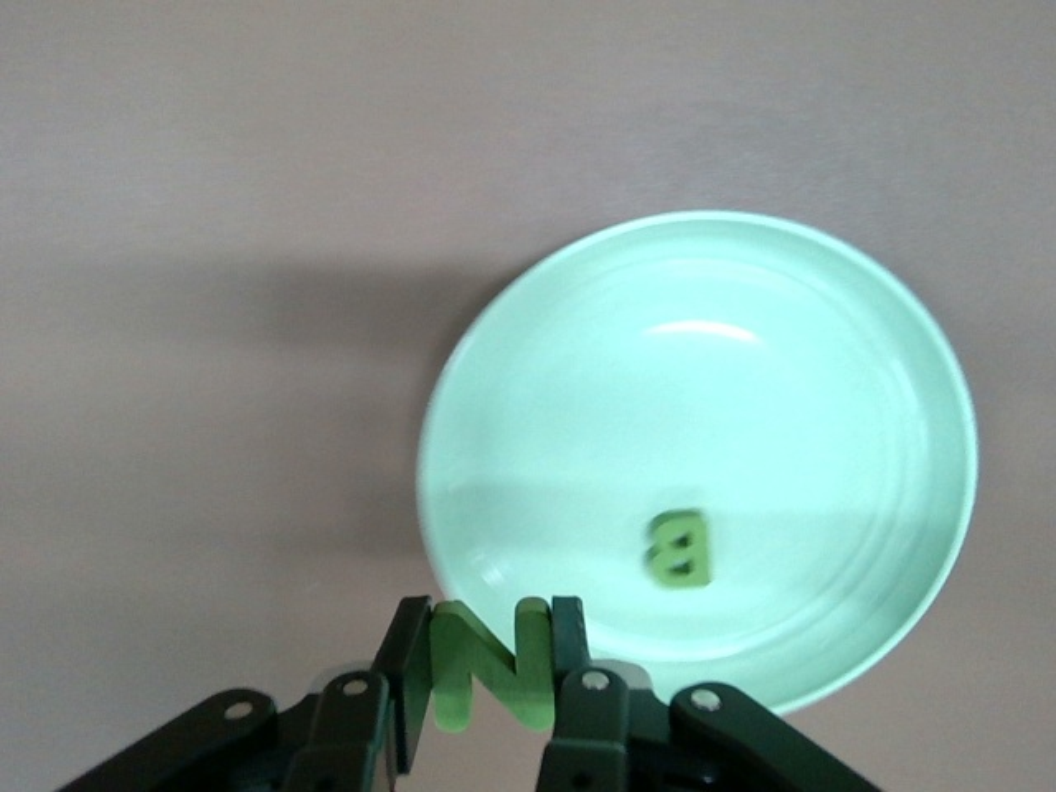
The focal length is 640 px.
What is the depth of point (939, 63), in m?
0.217
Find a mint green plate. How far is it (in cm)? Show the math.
Position in the image: (728, 367)
Edge pixels: (449, 363), (960, 540)
Span in pixels = sqrt((960 - 449)^2 + (540 - 363)^2) = 541 px
True span ≈ 19.3 cm
Depth = focal length * true span / span in pixels = 640 * 19.3 / 541 = 22.8 cm
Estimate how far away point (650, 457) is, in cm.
24.9
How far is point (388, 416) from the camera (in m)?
0.254
